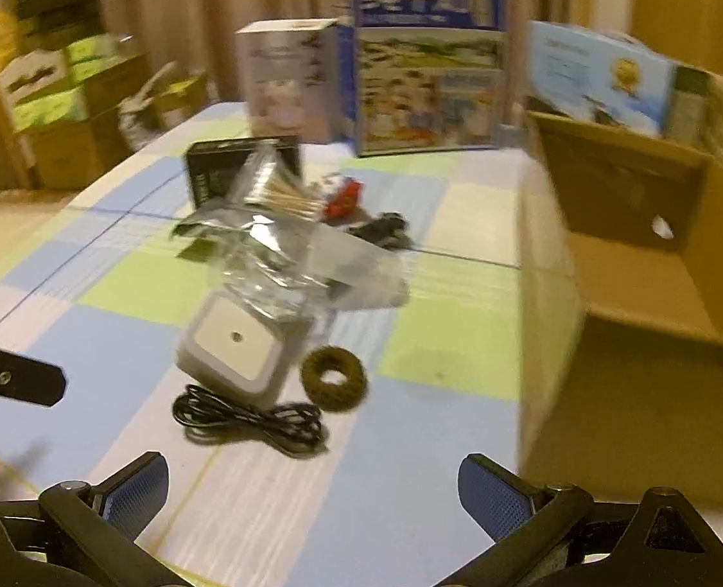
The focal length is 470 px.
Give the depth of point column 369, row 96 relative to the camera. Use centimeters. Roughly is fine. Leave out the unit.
60
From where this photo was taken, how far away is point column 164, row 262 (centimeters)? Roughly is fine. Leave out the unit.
45
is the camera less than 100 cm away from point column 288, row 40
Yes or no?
yes
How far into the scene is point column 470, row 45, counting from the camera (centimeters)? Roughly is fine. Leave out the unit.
59
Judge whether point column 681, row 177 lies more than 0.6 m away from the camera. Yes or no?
no
